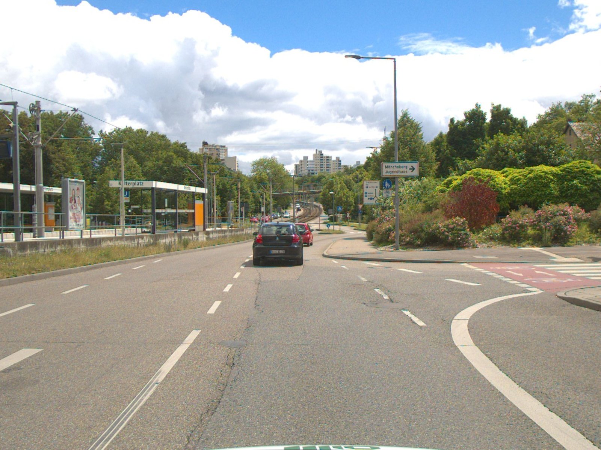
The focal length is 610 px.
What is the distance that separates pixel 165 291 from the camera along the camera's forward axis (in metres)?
13.2

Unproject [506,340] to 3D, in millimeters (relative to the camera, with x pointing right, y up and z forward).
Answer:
(2700, -1446, 7975)

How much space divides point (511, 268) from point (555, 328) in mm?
9796

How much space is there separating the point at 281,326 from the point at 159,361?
2.66 m

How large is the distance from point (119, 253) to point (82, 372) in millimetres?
17038

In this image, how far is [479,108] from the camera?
61843 millimetres

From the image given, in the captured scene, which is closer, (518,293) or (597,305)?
(597,305)

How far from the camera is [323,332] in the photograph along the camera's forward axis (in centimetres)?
856

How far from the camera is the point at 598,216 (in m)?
26.3

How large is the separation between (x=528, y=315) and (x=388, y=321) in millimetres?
2314

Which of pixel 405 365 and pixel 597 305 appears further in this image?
pixel 597 305

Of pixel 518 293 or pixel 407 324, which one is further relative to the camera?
pixel 518 293

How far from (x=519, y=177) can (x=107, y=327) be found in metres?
32.2

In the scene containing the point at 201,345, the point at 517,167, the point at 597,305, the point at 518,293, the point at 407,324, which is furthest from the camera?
the point at 517,167

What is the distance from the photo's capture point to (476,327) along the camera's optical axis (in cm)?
894

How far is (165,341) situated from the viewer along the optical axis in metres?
7.94

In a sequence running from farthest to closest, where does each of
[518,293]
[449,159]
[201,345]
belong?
[449,159] > [518,293] > [201,345]

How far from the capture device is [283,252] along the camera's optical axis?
64.2ft

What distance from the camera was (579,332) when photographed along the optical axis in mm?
8291

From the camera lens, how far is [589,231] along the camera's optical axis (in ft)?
85.4

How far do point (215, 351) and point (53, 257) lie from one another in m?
12.3

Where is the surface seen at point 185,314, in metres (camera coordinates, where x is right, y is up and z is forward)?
(-1.91, -1.41, 10.08)

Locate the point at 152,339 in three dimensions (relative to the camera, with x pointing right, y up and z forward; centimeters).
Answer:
(-192, -142, 789)
